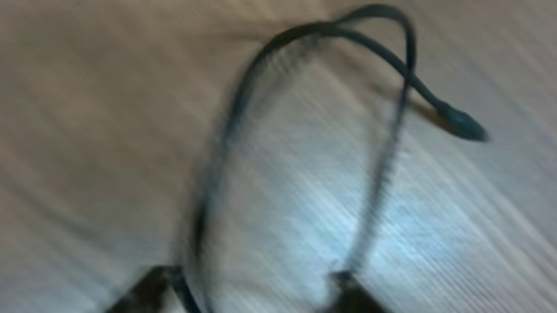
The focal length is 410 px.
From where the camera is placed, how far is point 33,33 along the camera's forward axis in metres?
0.197

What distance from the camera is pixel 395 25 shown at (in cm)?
21.8

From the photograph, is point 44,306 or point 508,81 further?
point 508,81

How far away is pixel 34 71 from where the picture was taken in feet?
0.648

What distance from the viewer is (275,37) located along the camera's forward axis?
210 mm

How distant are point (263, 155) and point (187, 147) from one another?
0.127 feet

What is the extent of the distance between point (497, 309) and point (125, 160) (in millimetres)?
208

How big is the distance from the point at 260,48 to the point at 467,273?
15.9 centimetres

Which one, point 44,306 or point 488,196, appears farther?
point 488,196

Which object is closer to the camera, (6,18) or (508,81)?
(6,18)

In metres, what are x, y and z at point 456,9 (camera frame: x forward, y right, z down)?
(0.222, 0.095, -0.079)

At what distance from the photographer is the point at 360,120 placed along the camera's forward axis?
216 mm

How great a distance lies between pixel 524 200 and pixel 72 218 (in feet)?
0.771

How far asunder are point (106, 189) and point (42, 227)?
37 millimetres

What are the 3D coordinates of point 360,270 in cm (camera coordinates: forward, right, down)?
(21.4, 4.2, 5.8)

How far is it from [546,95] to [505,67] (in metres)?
0.027

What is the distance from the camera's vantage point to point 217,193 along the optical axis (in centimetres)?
20.7

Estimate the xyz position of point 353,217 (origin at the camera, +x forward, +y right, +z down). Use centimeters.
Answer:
(21.4, 3.8, 3.1)

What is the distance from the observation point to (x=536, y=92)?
0.226m

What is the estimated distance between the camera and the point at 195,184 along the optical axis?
0.675 feet

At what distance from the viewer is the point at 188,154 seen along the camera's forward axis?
20.6 cm
